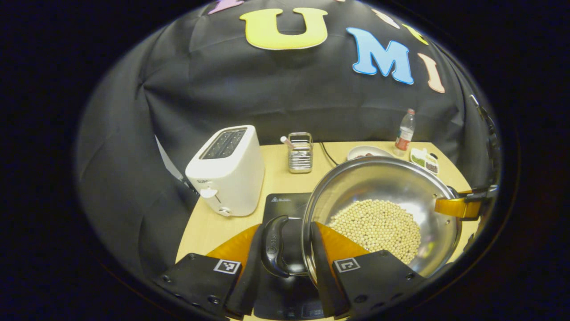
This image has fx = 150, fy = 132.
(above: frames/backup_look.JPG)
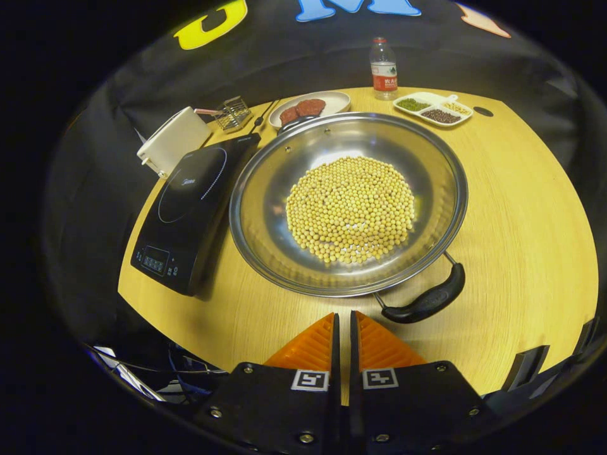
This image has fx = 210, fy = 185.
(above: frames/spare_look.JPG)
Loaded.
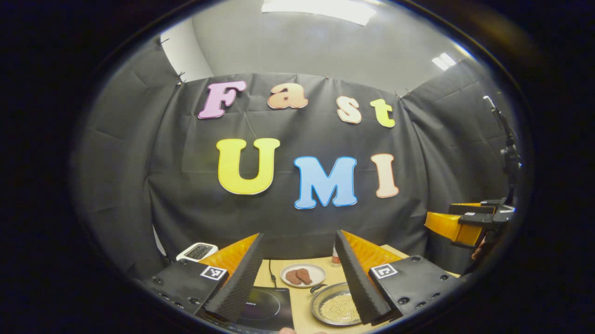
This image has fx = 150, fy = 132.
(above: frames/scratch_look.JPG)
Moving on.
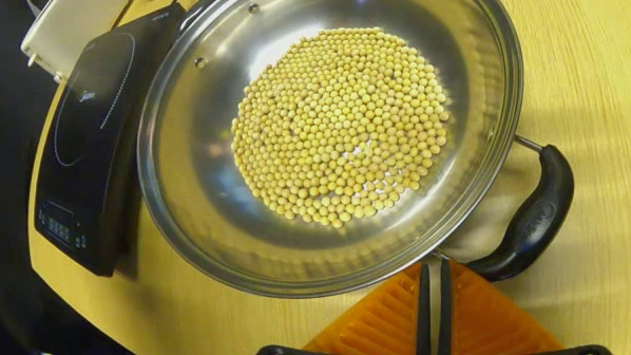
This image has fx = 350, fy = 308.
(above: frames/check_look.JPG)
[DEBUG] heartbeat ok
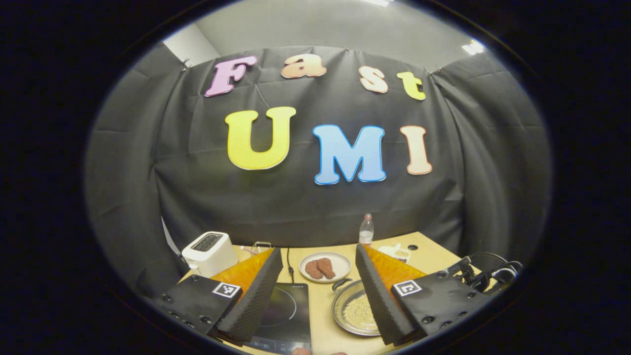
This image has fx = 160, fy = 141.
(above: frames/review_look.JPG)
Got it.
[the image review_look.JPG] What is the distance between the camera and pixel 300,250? 71.8 centimeters or so.
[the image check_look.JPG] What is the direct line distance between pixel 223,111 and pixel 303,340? I'd say 20.5 centimeters.
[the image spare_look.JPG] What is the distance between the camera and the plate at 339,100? Its depth is about 42.9 centimeters.
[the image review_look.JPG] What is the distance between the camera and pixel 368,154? Pixel 368,154 sits about 75.2 centimeters away.
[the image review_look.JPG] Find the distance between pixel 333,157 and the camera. Somewhere near 74.8 centimeters.
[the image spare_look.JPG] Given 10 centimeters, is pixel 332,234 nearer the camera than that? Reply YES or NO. NO
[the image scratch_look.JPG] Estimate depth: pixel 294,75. 112.0 centimeters.
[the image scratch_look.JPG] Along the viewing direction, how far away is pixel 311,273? Its depth is about 55.1 centimeters.
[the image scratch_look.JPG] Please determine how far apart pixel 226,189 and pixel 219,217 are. 18.8 centimeters
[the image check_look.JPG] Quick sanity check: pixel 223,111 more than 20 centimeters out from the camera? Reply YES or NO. YES
